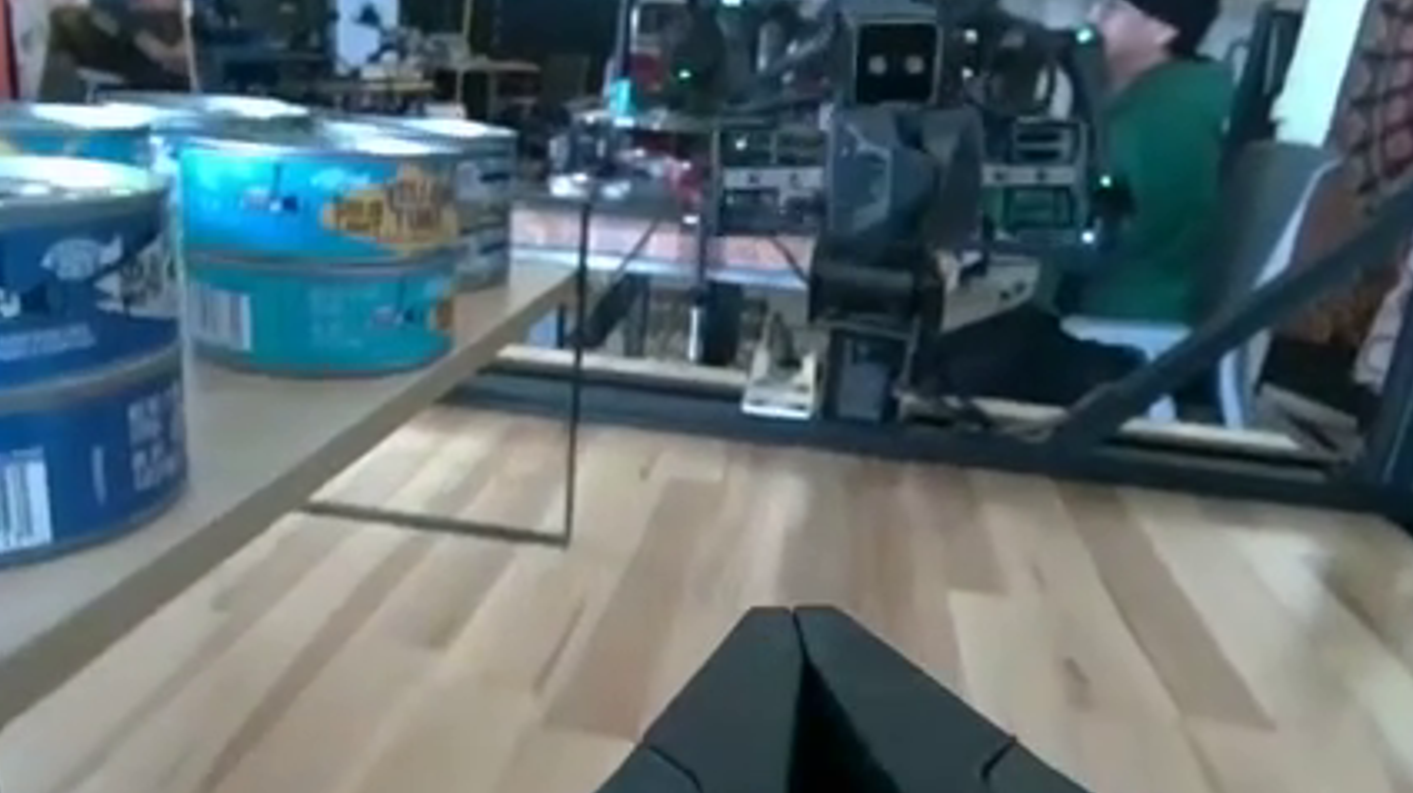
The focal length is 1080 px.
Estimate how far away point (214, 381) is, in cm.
31.6
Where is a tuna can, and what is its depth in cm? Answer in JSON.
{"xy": [48, 458], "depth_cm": 19.5}
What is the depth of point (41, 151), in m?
0.317
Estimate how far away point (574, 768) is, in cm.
39.6
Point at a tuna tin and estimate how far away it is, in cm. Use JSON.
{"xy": [291, 318], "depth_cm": 32.2}
